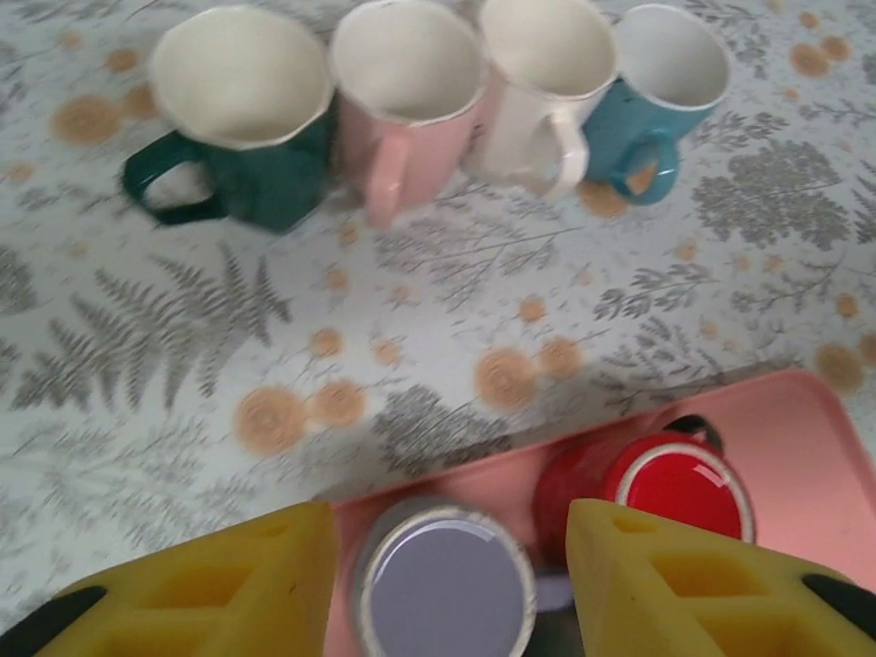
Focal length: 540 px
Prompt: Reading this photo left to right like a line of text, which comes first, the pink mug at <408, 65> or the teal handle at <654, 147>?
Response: the pink mug

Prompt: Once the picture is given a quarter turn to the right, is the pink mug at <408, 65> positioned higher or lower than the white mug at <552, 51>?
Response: higher

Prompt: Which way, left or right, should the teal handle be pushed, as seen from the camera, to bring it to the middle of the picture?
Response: left

